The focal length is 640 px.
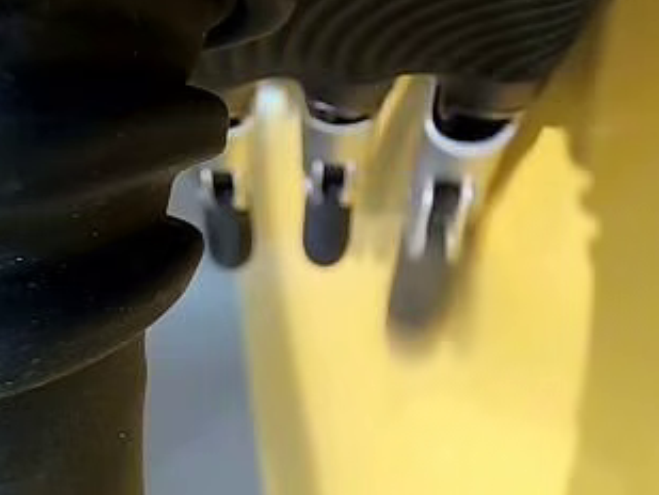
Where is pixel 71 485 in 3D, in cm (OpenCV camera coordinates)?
(-3.1, 2.9, 7.2)

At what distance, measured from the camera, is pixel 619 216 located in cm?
15.1

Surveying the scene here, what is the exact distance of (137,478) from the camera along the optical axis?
84 mm

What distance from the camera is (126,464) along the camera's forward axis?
3.14 inches

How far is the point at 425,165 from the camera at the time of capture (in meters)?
0.150

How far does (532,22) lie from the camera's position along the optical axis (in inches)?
4.11

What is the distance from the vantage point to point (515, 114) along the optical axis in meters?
0.138

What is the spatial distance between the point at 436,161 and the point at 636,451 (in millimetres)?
76

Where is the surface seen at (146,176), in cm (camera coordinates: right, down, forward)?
(-1.9, -0.7, 6.5)

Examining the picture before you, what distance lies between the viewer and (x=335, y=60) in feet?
0.344

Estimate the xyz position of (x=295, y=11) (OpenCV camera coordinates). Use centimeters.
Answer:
(-0.5, -3.1, 9.2)

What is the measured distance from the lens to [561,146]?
0.167 metres

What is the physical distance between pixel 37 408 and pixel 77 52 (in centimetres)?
3.7

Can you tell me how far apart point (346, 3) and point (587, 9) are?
0.120 ft

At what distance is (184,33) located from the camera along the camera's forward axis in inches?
2.63
